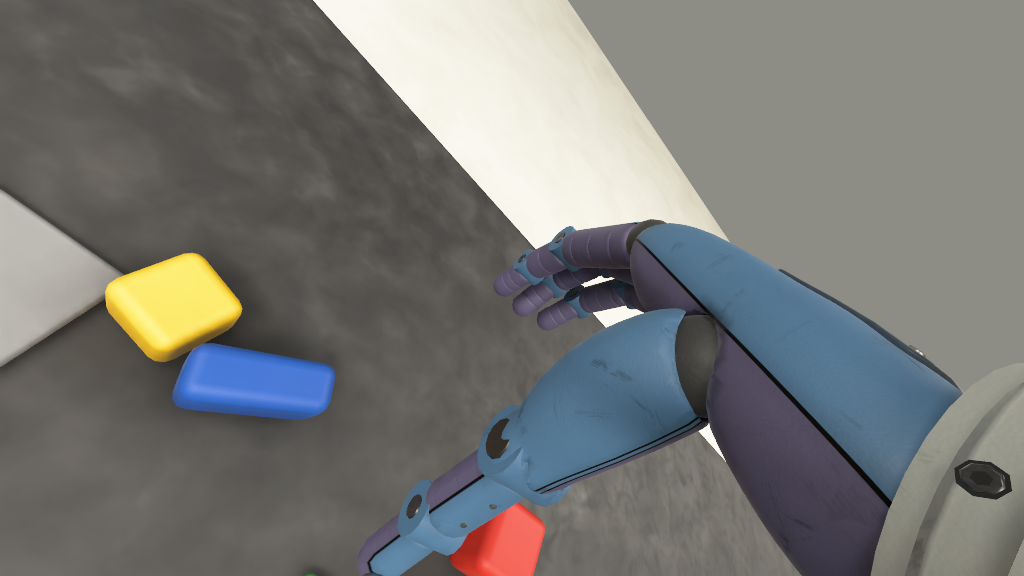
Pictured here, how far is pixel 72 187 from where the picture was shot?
0.254 meters

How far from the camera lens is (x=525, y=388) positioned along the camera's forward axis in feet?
1.522

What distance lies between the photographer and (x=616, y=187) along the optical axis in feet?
9.249

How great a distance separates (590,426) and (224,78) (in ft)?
1.423

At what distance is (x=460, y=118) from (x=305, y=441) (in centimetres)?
181.0

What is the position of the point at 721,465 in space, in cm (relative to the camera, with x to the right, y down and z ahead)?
(39.5, 33.5, 73.7)

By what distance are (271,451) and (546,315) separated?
221 millimetres

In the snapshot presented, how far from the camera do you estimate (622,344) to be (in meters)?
0.087

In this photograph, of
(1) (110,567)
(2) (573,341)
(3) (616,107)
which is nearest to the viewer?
(1) (110,567)

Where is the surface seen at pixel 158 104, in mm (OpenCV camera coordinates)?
(-275, -143, 304)

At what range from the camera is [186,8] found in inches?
13.58

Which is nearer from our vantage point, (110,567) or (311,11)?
(110,567)

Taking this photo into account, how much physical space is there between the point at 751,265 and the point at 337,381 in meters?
0.318

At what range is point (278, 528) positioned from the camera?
0.870ft

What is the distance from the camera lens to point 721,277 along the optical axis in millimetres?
88

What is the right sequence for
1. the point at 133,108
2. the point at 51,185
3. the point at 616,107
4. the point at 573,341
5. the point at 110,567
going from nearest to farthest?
the point at 110,567 → the point at 51,185 → the point at 133,108 → the point at 573,341 → the point at 616,107

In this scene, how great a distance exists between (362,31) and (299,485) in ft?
6.045

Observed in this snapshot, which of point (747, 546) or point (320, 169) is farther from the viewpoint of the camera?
point (747, 546)

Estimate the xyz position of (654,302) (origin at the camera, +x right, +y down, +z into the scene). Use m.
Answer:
(0.038, 0.004, 0.105)

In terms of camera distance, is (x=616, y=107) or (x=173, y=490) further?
(x=616, y=107)

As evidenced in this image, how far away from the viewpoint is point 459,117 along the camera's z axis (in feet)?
6.064

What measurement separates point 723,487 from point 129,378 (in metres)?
0.839

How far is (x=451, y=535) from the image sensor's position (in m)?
0.116
